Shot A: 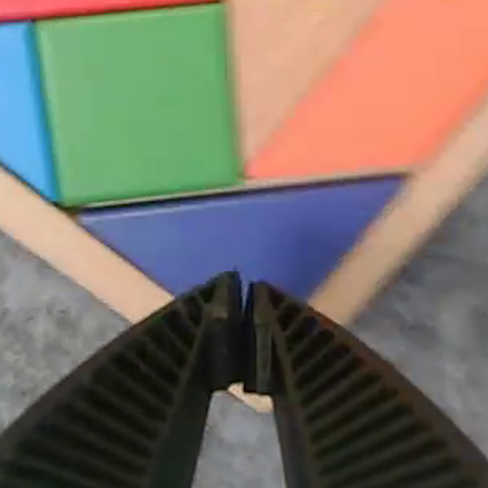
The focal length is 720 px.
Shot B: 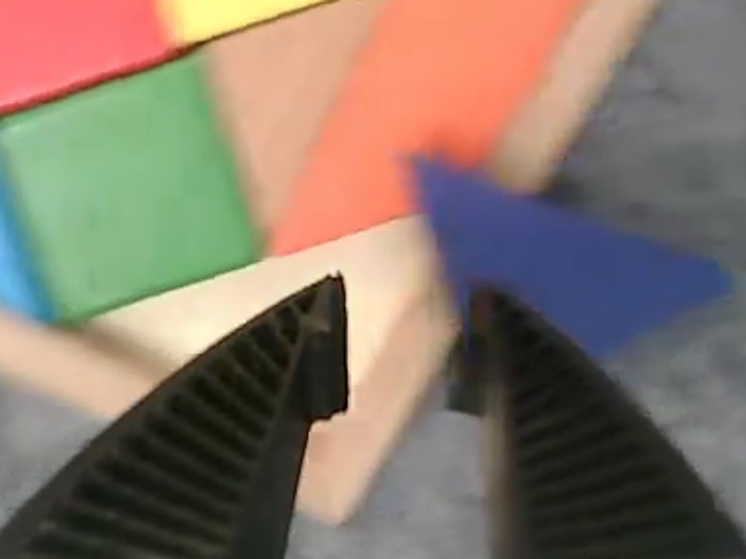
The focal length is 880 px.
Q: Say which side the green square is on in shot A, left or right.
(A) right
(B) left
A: (B) left
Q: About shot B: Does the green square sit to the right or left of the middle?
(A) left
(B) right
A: (A) left
